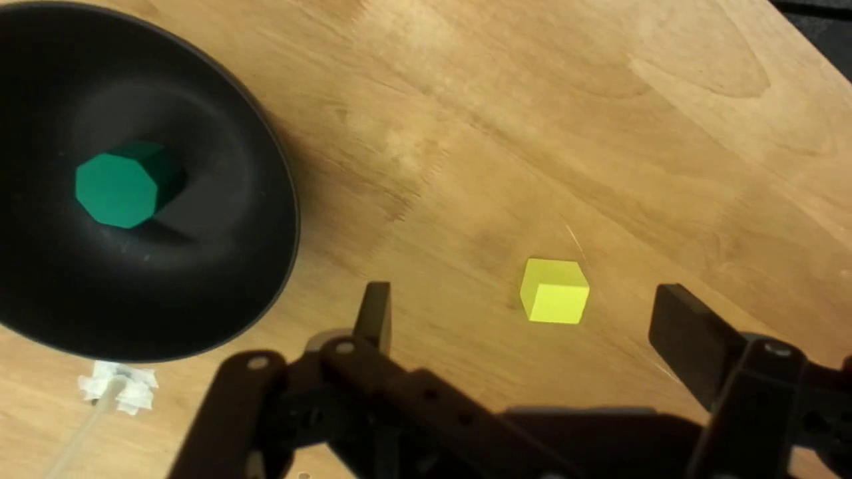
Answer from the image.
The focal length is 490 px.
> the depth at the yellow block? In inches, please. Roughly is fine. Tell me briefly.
Roughly 12 inches.
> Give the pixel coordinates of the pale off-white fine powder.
I can't spot any pale off-white fine powder.
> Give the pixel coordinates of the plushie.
I don't see the plushie anywhere in the frame.
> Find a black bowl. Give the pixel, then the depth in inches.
223,289, 11 inches
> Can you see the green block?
yes
